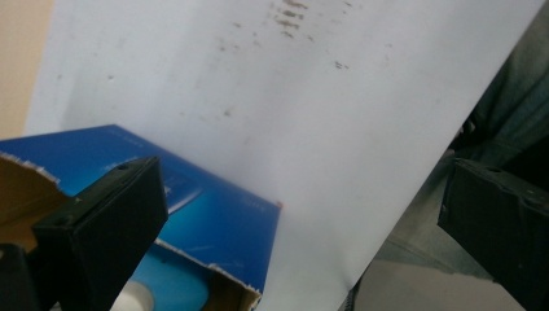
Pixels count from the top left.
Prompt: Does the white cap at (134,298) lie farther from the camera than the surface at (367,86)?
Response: no

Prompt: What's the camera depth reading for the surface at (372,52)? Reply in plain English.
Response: It's roughly 31.9 cm from the lens.

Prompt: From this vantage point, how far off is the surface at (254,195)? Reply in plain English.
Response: About 37.0 cm from the camera.

